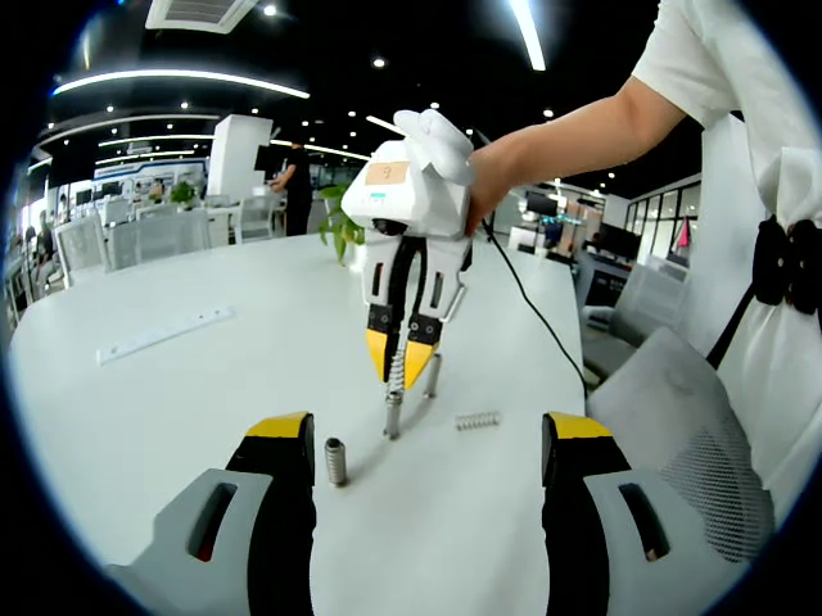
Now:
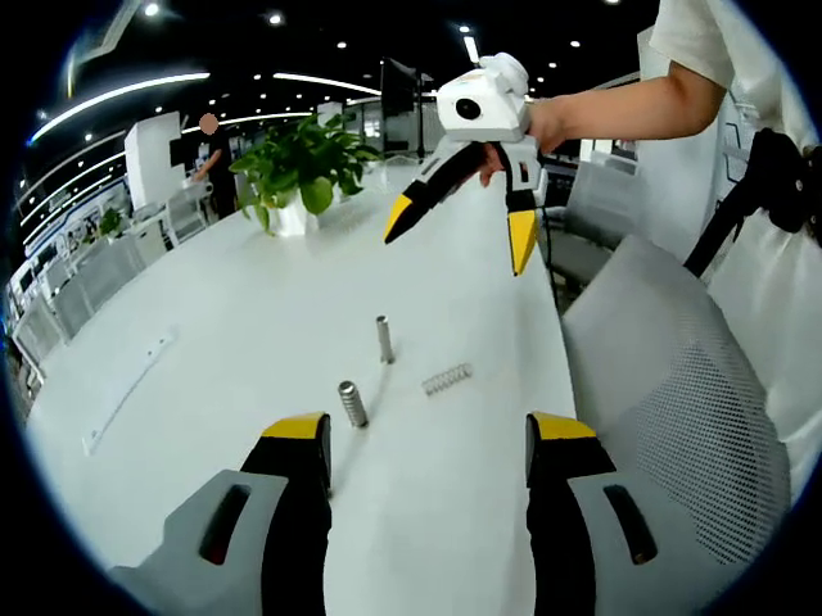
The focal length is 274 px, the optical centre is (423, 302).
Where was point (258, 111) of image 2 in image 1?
[345, 147]
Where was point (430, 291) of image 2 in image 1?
[477, 352]
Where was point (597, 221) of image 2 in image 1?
[642, 326]
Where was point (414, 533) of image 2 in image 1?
[413, 537]
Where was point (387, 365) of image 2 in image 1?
[427, 397]
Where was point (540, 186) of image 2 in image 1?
[589, 272]
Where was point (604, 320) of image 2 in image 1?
[624, 401]
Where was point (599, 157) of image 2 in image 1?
[654, 261]
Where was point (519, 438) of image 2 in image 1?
[528, 482]
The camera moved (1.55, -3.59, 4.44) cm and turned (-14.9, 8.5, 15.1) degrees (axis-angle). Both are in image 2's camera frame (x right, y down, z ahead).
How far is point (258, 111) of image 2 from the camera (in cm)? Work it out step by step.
In image 1: (345, 147)
Lens distortion: too large to triangulate
Depth by eye ≈ 381.4 cm
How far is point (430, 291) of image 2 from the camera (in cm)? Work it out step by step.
In image 1: (477, 352)
Lens distortion: small
With the camera's turn undone = (477, 352) rotated by (14.9, -8.5, -15.1) degrees = (437, 270)
Shift in y = 270 - 291 = -21 px
Pixels from centre = 270 - 302 = -32 px
Depth = (focal length × move down - pixels from centre × move ahead) / shift = (274 × (-3.59) - (-32) × 4.44) / (-21) = (-983.66 - (-142.08)) / (-21) = -841.58 / (-21) = 40.1 cm
